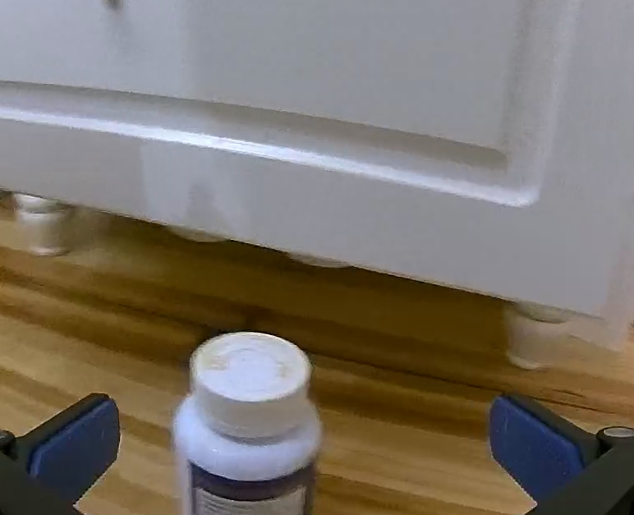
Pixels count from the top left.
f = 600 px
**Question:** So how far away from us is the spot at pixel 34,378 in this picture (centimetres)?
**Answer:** 36.2 centimetres.

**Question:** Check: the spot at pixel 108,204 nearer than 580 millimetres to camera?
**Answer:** Yes.

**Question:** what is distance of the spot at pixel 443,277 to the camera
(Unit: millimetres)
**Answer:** 208 millimetres.

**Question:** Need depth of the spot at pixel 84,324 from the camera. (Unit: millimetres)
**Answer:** 415 millimetres.

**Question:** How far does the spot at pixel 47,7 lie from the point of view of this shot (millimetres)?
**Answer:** 206 millimetres.

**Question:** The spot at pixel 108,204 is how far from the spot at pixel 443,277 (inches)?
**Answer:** 5.2 inches.

